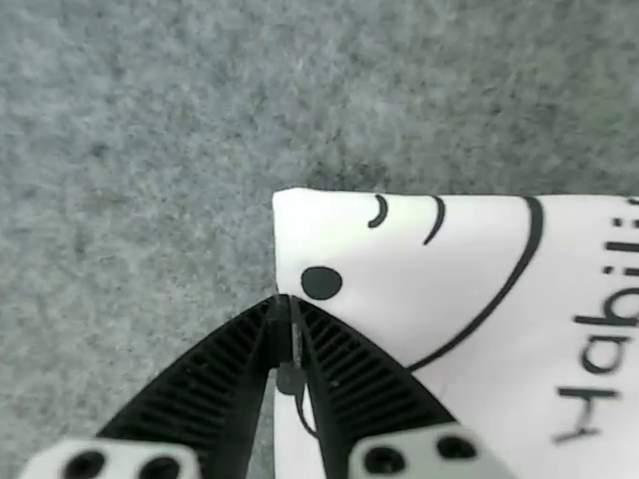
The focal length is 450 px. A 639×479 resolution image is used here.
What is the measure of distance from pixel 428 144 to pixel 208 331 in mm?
84

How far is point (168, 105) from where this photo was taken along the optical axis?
0.12m

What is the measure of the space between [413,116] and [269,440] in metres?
0.11

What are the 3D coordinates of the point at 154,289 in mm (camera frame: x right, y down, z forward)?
(-44, 16, 131)

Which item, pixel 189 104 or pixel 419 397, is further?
pixel 189 104

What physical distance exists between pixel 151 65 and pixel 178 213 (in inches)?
1.54

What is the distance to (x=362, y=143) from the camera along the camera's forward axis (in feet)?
0.42

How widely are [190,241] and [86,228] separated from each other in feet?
0.09

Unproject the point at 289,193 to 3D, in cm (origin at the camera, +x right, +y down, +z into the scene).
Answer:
(-0.5, -1.2, 12.6)

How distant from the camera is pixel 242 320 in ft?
0.37

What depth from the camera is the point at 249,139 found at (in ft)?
0.41

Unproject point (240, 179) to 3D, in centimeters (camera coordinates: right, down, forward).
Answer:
(-1.9, -1.5, 12.7)

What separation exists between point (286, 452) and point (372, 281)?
6.0 centimetres

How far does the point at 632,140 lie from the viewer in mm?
132

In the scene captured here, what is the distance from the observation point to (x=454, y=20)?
4.77 inches

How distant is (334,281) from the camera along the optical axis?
0.12 m

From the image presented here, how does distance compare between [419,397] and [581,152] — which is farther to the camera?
[581,152]

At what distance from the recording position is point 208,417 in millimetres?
84

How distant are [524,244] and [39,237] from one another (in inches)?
5.15

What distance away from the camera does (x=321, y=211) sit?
120 mm
